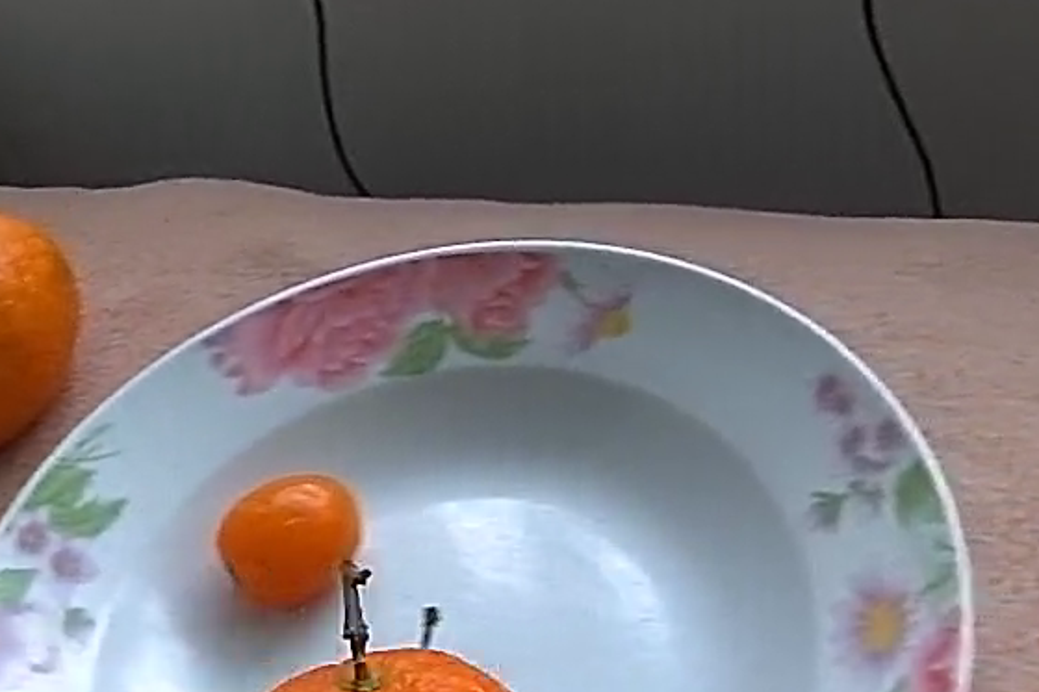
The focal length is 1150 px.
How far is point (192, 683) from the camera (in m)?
0.22
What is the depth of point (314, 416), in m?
0.24
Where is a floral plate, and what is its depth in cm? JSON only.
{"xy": [897, 518], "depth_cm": 17.2}
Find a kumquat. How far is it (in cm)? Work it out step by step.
Position in the image: (288, 540)
Opposite edges: (228, 574), (359, 509)
Size in pixels = √((359 - 228)² + (574 - 509)²) = 146 px
Actual size ≈ 2.8 cm
Depth = focal length · actual size / size in pixels = 1150 · 2.8 / 146 = 22.1 cm
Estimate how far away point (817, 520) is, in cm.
18.5
